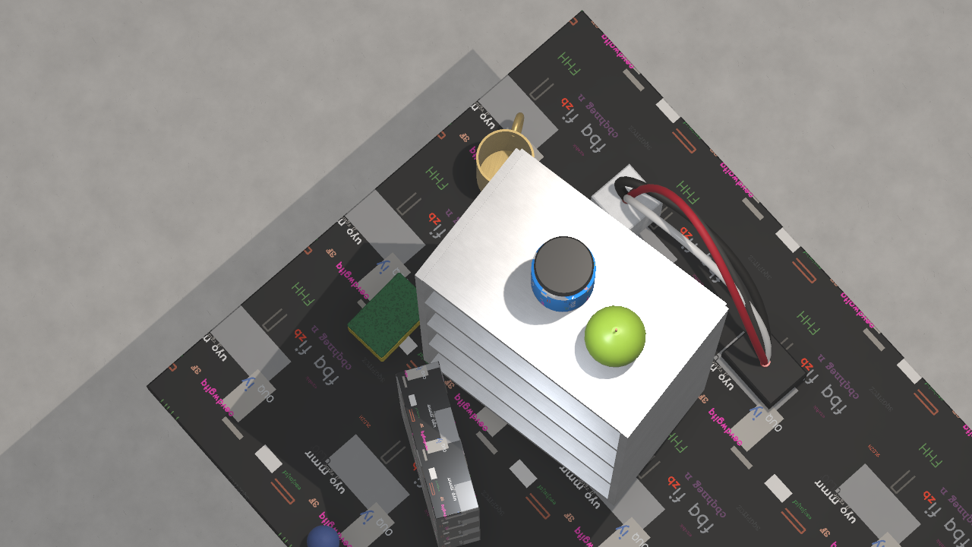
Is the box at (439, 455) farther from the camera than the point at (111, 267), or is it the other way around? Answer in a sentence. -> Of the box at (439, 455) and the point at (111, 267), the one sitting further away is the point at (111, 267).
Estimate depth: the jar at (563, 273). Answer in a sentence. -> The jar at (563, 273) is at a depth of 14.5 ft.
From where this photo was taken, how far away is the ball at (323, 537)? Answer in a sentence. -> The distance from the camera to the ball at (323, 537) is 16.3 ft.
